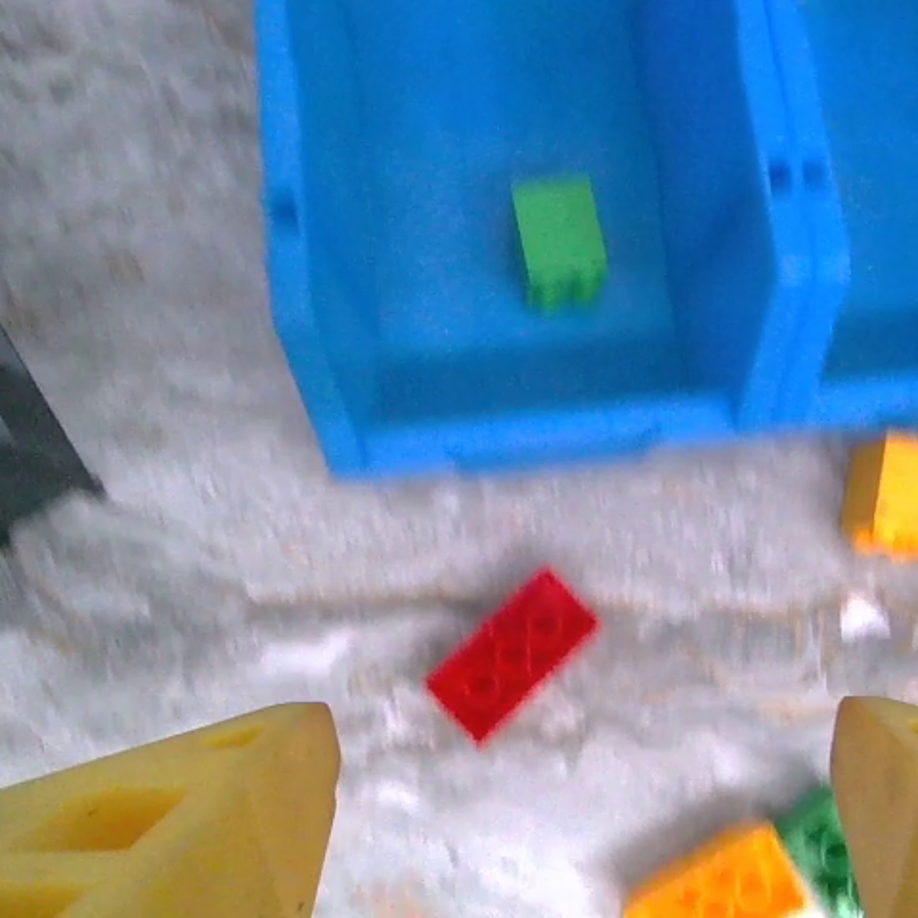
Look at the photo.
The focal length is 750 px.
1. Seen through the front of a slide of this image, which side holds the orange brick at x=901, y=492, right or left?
right
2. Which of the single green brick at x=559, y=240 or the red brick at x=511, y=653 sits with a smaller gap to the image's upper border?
the single green brick
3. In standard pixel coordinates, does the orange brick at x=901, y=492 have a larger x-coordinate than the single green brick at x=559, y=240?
yes
